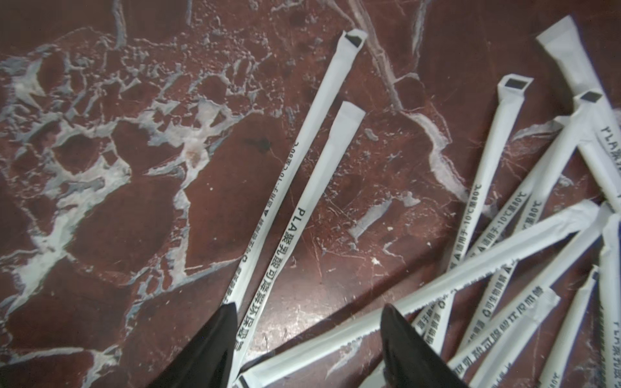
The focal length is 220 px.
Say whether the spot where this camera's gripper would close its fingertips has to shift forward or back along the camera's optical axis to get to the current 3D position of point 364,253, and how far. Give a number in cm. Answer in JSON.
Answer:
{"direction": "forward", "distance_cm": 4.7}

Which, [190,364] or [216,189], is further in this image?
[216,189]

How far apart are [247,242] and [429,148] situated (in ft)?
0.429

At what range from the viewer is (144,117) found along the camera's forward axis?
133mm

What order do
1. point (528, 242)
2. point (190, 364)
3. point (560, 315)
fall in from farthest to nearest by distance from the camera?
1. point (560, 315)
2. point (528, 242)
3. point (190, 364)

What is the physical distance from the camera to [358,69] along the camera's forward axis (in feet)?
0.455

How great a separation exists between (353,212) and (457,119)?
0.292 feet

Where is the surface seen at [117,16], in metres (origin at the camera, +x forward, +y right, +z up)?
(0.131, -0.113, 0.098)

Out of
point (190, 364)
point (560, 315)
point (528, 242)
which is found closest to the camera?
point (190, 364)

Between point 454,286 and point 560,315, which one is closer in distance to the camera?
point 454,286

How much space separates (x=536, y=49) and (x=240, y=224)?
0.223 metres

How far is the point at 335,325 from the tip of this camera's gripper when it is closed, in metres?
0.060

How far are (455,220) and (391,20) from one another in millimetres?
128

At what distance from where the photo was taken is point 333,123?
0.136 metres

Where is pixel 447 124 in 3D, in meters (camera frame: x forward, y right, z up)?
(0.142, 0.093, 0.040)

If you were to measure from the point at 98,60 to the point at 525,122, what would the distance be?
0.898ft

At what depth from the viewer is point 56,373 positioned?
0.135 m

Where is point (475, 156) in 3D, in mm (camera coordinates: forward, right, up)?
(143, 112, 21)

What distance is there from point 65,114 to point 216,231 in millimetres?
111

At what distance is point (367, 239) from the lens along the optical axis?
5.57 inches

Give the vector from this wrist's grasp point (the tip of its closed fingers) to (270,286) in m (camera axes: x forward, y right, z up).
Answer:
(0.044, -0.023, -0.006)

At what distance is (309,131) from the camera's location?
0.136 m

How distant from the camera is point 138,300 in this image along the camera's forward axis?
0.447 feet

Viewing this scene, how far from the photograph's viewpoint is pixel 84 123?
0.431 feet

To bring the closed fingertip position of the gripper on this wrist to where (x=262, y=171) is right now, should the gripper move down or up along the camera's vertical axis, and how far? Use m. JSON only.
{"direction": "up", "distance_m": 0.062}

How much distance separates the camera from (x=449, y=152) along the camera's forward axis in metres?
0.143
